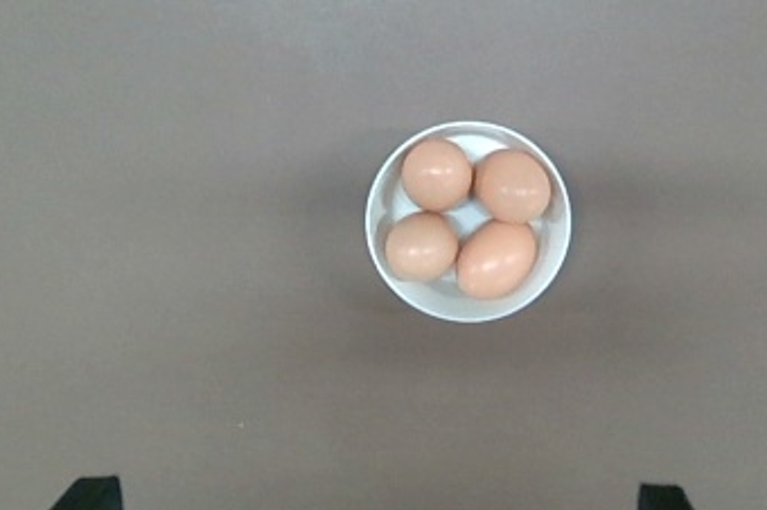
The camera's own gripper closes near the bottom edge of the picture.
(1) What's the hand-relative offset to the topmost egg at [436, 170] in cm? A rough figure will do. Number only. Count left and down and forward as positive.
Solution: [-1, -3, +34]
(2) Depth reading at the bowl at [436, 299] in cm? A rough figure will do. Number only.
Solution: 53
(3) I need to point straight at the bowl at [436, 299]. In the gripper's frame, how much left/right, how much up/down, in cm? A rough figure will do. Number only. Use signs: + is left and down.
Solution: [-1, +5]
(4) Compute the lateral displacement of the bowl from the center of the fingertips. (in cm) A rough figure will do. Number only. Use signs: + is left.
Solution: -1
